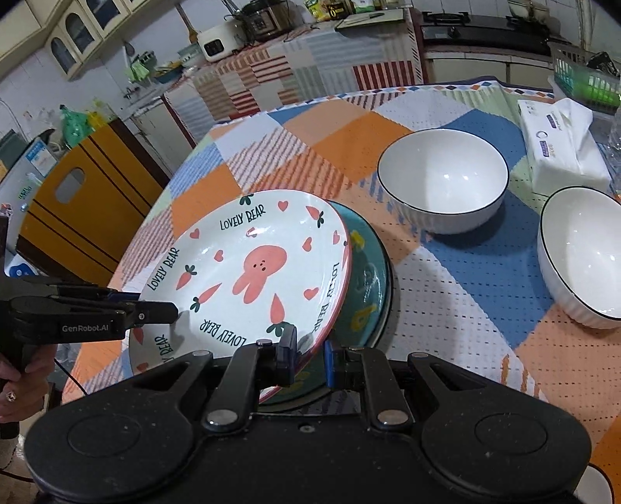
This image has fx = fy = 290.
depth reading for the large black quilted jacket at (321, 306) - not in the image
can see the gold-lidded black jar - nope
